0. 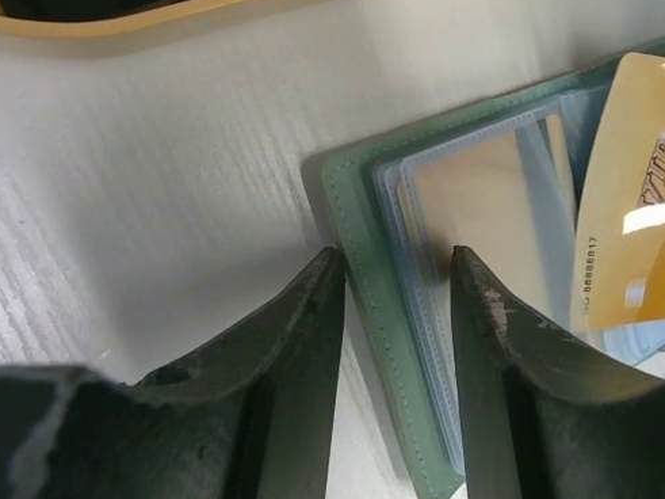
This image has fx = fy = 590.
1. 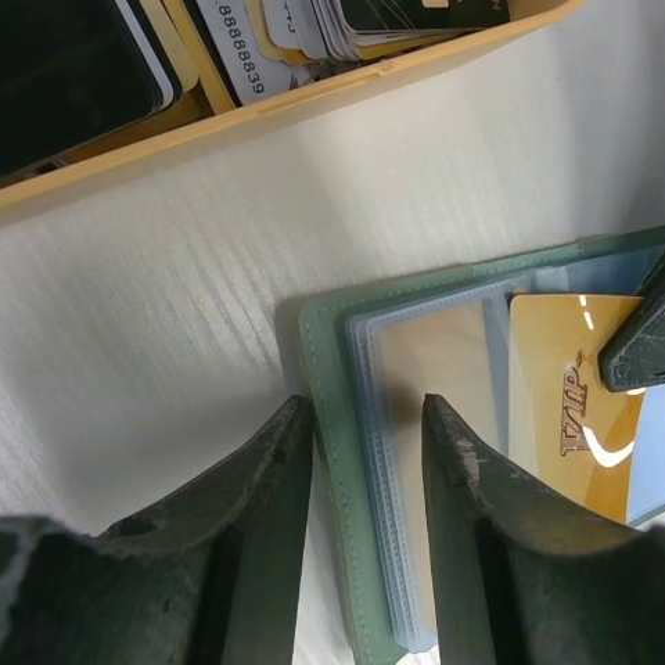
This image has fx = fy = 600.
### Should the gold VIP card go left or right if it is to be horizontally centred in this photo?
Left

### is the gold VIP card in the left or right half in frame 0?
Right

